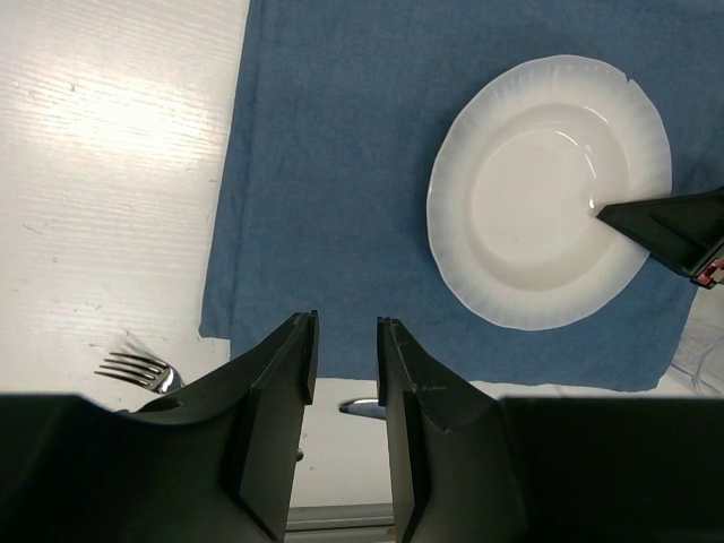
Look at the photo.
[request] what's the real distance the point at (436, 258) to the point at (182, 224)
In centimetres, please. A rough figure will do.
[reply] Around 19 centimetres
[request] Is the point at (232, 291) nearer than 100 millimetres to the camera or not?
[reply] No
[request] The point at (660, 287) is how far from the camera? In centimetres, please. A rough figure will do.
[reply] Around 45 centimetres
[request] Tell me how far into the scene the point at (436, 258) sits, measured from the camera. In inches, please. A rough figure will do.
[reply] Around 13 inches
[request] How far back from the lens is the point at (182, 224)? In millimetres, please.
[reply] Around 324 millimetres
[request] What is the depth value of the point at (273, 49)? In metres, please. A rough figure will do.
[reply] Around 0.30 metres
